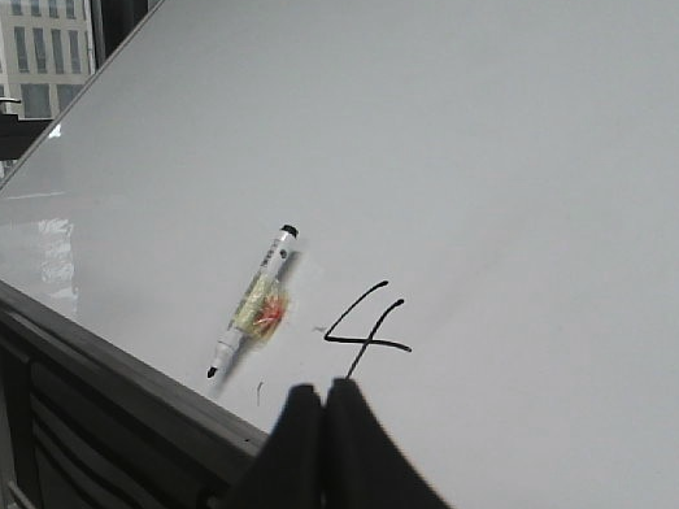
For this image, determine the depth of the marker at pixel <255, 301>. Answer in inches. Leave out the unit.
Answer: 18.3
Compute the depth of the spot at pixel <600, 196> in camera coordinates. Answer in inches. Leave out the unit.
Answer: 15.5
Tell me how far it is between the marker at pixel <255, 301> and the spot at pixel <432, 260>. Answer in inches. Leave out the unit.
Answer: 5.2
Distance from the spot at pixel <269, 336> to the spot at pixel <591, 494>? Answer in inches. Leave out the unit.
Answer: 9.5
How far away does the spot at pixel <432, 260> sit from the point where this was shot? Answer in inches. Leave out the unit.
Answer: 17.0
What's the camera's distance to the spot at pixel <591, 494>? Answer in inches. Leave out the unit.
Answer: 12.0
Based on this photo, what's the distance between the spot at pixel <600, 196> and the spot at pixel <513, 133>? Answer in inches. Leave out the unit.
Answer: 3.6
What's the distance to the spot at pixel <417, 347> from the camera position? Answer in inches. Leave out the unit.
Answer: 15.7
